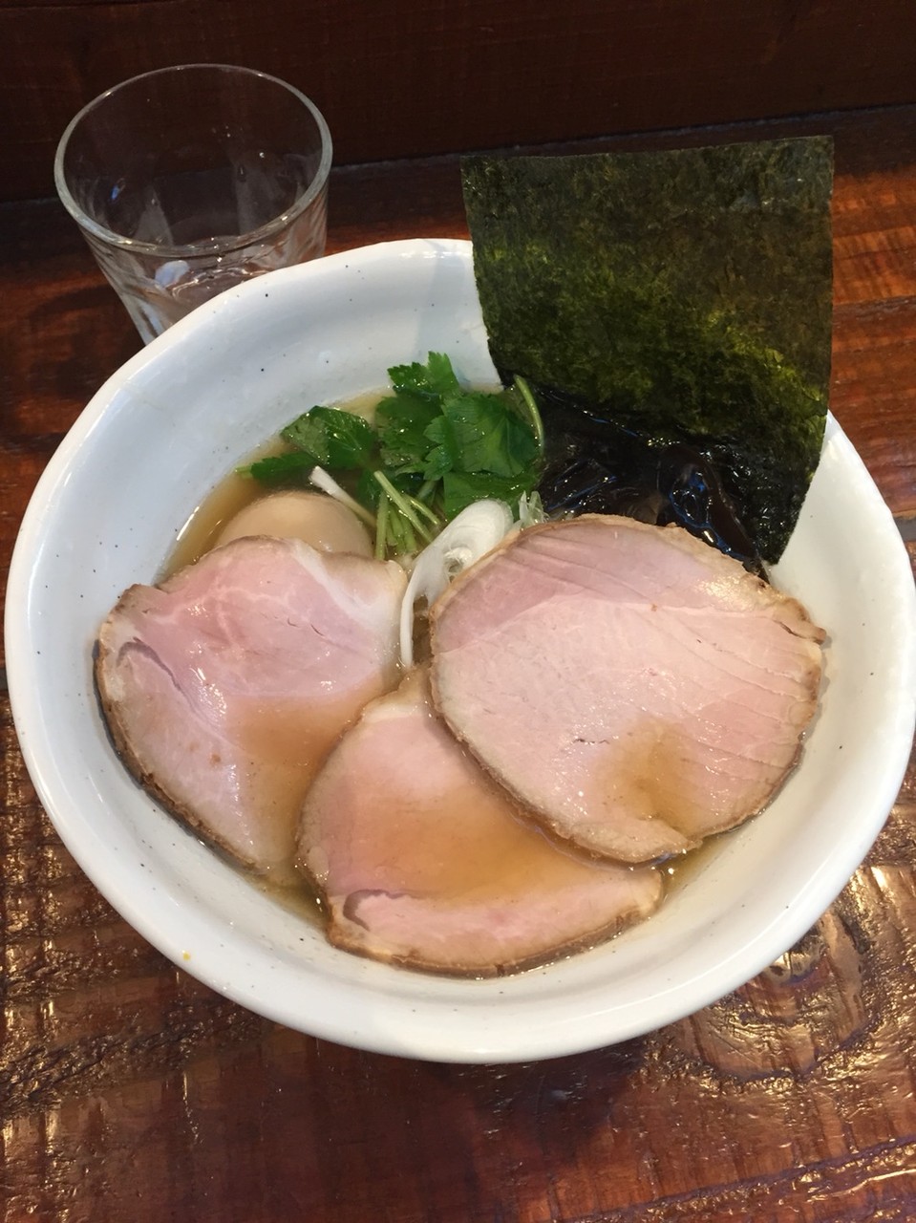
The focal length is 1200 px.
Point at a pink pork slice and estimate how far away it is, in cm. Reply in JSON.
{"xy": [625, 680], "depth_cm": 27.0}
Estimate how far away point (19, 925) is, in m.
0.276
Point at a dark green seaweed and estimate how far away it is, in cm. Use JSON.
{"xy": [671, 302], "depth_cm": 28.1}
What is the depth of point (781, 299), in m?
0.272
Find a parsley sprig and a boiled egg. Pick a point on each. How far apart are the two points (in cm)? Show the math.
Parsley sprig: pixel (418, 453), depth ≈ 30.8 cm
Boiled egg: pixel (301, 523), depth ≈ 30.1 cm
Difference across the image ≈ 3.5 cm
Depth difference = 30.8 - 30.1 = 0.7 cm
Distance = sqrt(difference across the image^2 + depth difference^2) = sqrt(3.5^2 + 0.7^2) = 3.6 cm
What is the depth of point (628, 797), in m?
0.263
